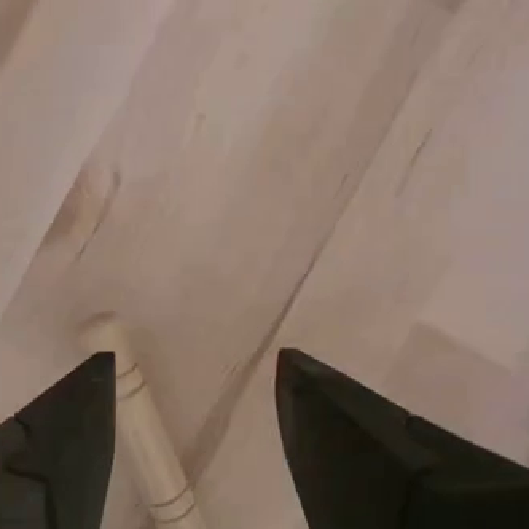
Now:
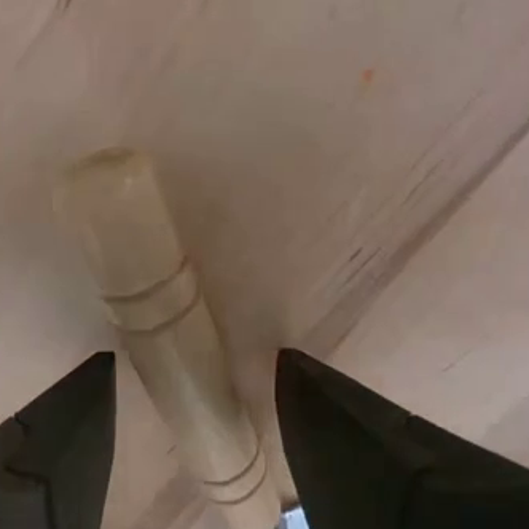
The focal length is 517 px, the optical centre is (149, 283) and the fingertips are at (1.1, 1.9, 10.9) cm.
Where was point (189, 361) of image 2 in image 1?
[148, 423]
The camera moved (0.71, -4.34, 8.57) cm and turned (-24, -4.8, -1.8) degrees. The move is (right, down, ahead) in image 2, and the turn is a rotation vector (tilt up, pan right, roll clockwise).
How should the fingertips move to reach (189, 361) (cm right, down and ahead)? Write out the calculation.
In image 1: (148, 423)
Lens distortion: small
Corrected for the turn = (148, 423) rotated by (24, 4.8, 1.8) degrees = (191, 203)
Disparity in y = 203 - 361 = -158 px
Pixels from centre = 203 - 283 = -80 px
Depth = (focal length * move down - pixels from centre * move ahead) / disparity = (517 * (-4.34) - (-80) * 8.57) / (-158) = (-2243.78 - (-685.6)) / (-158) = -1558.18 / (-158) = 9.9 cm
Right of the camera = (x - centre x) * depth / focal length = (189 - 149) * 9.9 / 517 = 0.8 cm
Down from the camera = (y - centre y) * depth / focal length = (361 - 283) * 9.9 / 517 = 1.5 cm
Offset = (right, down, depth) - fingertips = (0.8, 1.5, 9.9) - (1.1, 1.9, 10.9) = (-0.3, -0.4, -1.0) cm
Would closing now pinch that exact spot? yes
